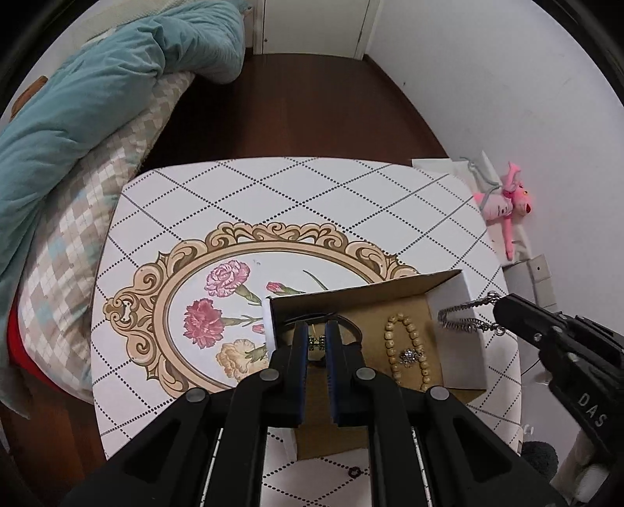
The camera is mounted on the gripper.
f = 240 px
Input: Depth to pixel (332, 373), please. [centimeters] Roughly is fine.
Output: About 8 cm from the camera.
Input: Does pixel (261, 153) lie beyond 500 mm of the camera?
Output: yes
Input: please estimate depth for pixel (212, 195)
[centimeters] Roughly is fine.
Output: I'd estimate 27 cm.
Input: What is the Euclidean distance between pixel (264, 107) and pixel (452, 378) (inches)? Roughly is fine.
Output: roughly 51 in
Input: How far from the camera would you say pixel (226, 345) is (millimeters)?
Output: 208 mm from the camera.
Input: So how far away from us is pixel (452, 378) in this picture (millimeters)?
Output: Approximately 200 mm.
